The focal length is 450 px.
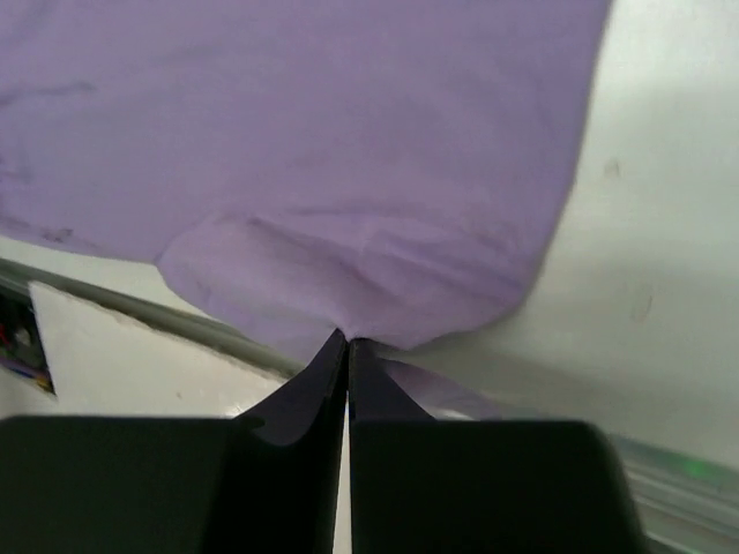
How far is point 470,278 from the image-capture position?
19.0 cm

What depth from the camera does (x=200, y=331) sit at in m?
0.305

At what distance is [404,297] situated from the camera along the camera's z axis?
0.204 meters

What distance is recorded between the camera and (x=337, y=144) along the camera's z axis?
20.8cm

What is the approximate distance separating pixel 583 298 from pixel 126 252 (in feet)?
0.957

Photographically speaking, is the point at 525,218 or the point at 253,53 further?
the point at 253,53

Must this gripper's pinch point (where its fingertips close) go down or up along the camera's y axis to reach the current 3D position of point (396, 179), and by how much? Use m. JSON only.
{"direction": "up", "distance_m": 0.062}

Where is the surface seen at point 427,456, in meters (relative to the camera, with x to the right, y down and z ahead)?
(0.004, 0.012, 0.032)

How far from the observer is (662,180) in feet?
0.490

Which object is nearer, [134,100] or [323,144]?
[323,144]

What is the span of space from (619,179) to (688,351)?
0.067 meters

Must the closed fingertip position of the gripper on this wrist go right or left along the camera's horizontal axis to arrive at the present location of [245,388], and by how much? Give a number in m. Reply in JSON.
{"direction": "left", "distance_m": 0.074}

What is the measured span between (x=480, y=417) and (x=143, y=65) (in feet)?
0.874

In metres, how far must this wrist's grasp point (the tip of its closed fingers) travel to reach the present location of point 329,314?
0.068

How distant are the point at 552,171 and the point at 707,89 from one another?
0.049 metres

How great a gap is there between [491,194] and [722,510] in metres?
0.151

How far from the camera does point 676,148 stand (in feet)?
0.476

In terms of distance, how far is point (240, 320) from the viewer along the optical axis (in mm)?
258

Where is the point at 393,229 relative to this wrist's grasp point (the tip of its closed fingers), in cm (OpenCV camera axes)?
(1.7, -4.1, 5.1)

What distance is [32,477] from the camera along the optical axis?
0.100 ft

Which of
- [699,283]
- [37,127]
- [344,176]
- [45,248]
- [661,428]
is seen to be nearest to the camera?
[699,283]

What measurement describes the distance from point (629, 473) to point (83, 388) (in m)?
0.435

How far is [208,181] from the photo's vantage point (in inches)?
10.08

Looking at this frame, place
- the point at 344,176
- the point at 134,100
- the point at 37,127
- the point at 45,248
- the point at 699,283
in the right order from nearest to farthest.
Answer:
1. the point at 699,283
2. the point at 344,176
3. the point at 134,100
4. the point at 37,127
5. the point at 45,248

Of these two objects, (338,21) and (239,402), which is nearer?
(338,21)

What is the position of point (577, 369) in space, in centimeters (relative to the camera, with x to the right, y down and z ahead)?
(8.5, 3.5, 18.4)

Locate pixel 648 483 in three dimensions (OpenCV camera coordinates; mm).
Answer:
(114, 82, 184)
